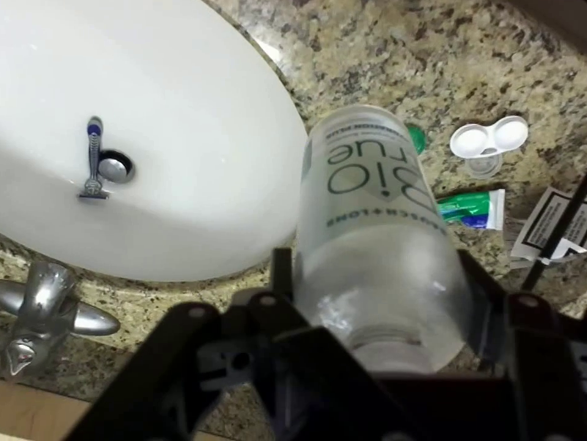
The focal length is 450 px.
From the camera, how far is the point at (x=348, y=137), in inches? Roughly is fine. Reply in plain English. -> Roughly 8 inches.
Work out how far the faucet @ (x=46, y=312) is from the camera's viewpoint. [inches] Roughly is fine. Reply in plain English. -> 18 inches or so.
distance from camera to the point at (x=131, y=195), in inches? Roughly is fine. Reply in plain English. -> Its depth is about 25 inches.
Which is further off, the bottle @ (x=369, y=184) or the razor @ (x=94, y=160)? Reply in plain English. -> The farther one is the razor.
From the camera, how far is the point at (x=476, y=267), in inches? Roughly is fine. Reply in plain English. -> 6 inches, roughly.
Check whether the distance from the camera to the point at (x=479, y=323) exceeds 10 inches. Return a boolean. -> false
